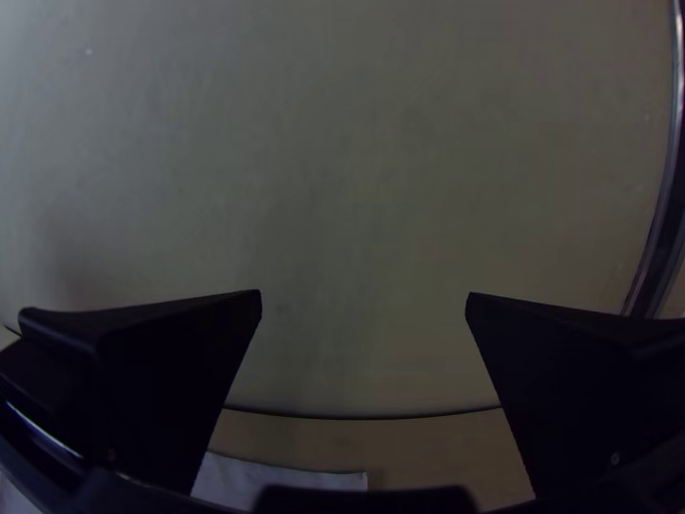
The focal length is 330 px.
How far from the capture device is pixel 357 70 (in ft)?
0.817

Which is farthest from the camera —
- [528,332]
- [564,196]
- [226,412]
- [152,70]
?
[226,412]

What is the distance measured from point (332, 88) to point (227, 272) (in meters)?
0.221

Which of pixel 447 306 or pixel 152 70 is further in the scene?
pixel 447 306

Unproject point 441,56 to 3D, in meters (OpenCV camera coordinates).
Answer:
(0.086, -0.174, 0.237)

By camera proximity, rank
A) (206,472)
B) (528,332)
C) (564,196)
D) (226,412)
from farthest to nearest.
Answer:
(226,412) → (206,472) → (564,196) → (528,332)

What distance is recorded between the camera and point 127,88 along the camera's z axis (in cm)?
25.8

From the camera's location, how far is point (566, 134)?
0.845ft

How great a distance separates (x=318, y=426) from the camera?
41.6cm

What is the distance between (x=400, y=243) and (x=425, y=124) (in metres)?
0.118

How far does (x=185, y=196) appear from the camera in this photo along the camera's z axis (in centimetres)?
31.1

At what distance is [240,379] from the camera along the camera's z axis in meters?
0.425

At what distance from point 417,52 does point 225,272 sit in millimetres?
297

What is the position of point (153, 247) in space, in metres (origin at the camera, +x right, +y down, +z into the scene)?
(-0.224, -0.005, 0.342)

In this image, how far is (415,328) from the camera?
36.9 centimetres

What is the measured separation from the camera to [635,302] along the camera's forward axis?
0.344 meters

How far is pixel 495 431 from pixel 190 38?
604mm

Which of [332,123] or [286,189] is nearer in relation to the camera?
[332,123]

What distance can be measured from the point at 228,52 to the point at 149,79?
94mm

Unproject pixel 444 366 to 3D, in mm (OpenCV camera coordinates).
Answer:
(130, 147, 396)

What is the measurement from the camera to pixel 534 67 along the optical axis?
0.231 m

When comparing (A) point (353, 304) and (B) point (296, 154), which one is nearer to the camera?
(B) point (296, 154)

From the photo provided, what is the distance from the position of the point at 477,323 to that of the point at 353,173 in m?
0.220
